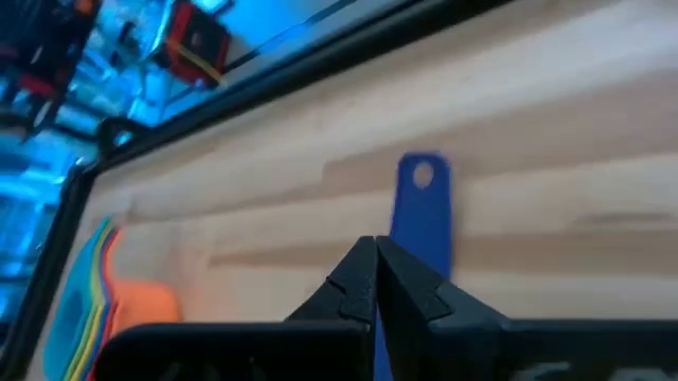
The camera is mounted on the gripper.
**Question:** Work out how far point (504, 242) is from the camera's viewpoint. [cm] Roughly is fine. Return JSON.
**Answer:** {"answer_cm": 15}

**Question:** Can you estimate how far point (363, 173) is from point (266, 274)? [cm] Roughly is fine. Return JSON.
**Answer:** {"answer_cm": 10}

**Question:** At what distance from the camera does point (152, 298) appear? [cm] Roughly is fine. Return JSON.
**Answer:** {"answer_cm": 27}

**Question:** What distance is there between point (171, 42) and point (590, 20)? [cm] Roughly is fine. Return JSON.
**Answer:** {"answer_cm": 248}

